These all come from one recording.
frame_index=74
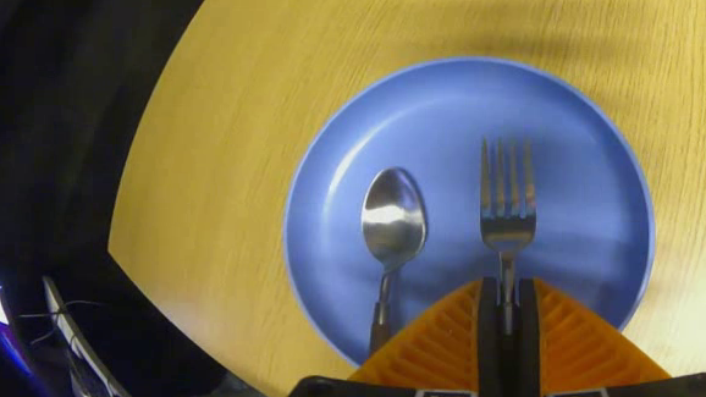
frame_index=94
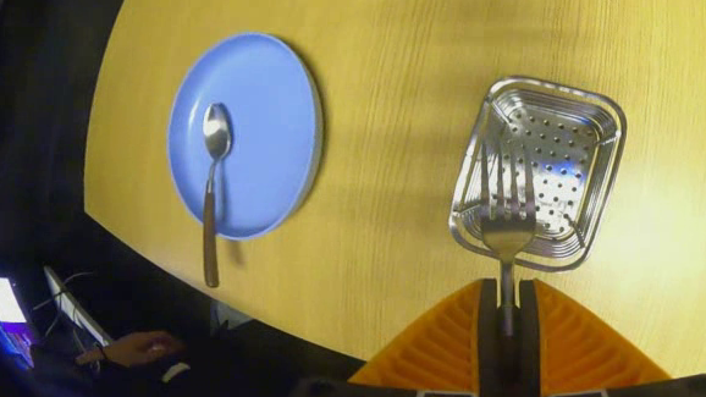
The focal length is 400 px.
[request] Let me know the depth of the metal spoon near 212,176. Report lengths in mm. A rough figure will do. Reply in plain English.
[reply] Close to 409 mm.
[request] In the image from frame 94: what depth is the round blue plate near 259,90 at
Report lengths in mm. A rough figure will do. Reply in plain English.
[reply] Maybe 380 mm.
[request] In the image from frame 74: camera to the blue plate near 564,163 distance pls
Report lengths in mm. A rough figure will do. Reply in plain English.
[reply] The camera is 185 mm from the blue plate near 564,163.
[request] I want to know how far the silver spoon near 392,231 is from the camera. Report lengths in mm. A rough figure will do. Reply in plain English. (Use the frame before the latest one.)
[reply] 230 mm, roughly.
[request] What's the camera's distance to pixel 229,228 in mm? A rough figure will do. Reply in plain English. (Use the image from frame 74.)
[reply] I'd say 327 mm.
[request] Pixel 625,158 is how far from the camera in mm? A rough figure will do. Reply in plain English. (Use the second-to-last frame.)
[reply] 154 mm.
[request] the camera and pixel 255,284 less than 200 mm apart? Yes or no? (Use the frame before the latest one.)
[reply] no
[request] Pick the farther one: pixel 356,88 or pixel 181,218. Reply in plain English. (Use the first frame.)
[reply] It would be pixel 181,218.
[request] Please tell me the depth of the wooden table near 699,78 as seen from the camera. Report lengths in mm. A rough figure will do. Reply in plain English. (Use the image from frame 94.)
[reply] The depth is 194 mm.
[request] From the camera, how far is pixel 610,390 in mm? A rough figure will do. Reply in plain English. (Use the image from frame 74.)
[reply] About 63 mm from the camera.
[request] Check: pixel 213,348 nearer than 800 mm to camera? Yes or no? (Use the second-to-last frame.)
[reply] yes
